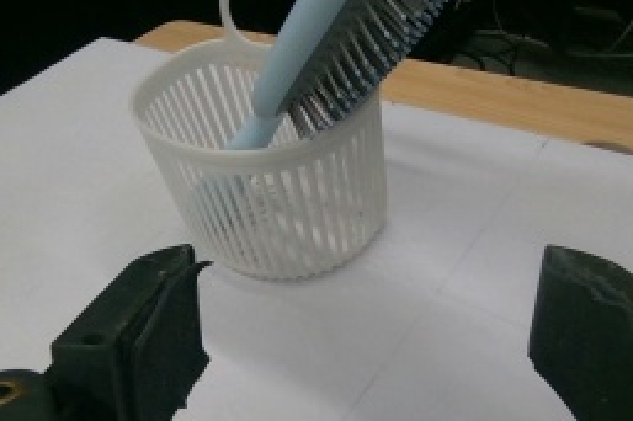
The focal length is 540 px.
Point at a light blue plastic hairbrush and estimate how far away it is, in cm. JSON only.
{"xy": [363, 16], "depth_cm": 18.7}
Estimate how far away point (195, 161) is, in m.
0.242
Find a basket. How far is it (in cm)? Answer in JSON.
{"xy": [279, 203], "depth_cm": 25.0}
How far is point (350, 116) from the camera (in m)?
0.232
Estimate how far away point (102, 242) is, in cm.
35.1
